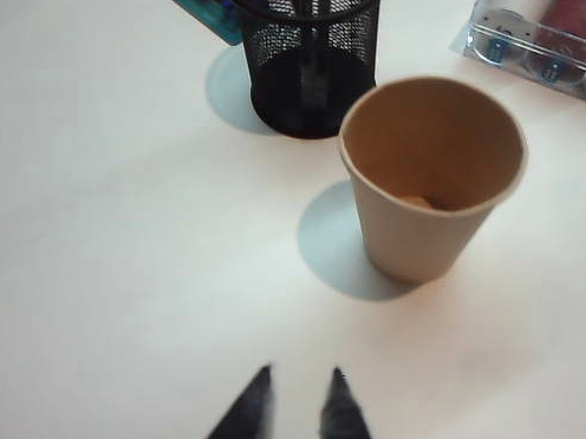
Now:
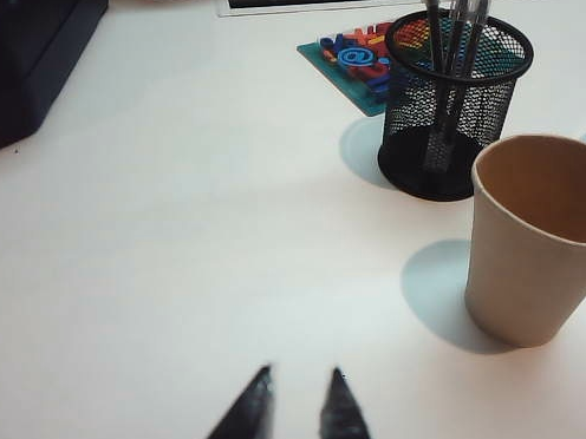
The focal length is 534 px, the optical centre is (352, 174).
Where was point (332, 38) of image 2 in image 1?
out of view
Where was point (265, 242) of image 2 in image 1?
[143, 231]
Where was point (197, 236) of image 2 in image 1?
[64, 242]
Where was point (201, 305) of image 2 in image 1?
[87, 323]
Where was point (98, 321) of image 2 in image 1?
out of view
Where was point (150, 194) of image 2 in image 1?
out of view
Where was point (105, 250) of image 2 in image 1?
out of view
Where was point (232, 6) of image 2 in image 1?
out of view
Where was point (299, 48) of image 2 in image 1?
out of view
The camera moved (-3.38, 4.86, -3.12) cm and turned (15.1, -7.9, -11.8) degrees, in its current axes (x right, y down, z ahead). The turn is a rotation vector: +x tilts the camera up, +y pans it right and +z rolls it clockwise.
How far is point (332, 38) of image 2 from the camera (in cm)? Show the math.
Same point in image 1: out of view, so can't triangulate
Depth ~ 52.4 cm
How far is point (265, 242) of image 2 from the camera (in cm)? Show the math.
Same point in image 1: (143, 231)
Lens distortion: small
Corrected for the turn = (143, 231) rotated by (-15.1, 7.9, 11.8) degrees = (194, 336)
Disparity in y = 336 - 242 = 94 px
Pixels from centre = 336 - 174 = 162 px
Depth = (focal length * move down - pixels from centre * move ahead) / disparity = (534 * 4.86 - 162 * (-3.12)) / 94 = (2595.24 - (-505.44)) / 94 = 3100.68 / 94 = 33.0 cm
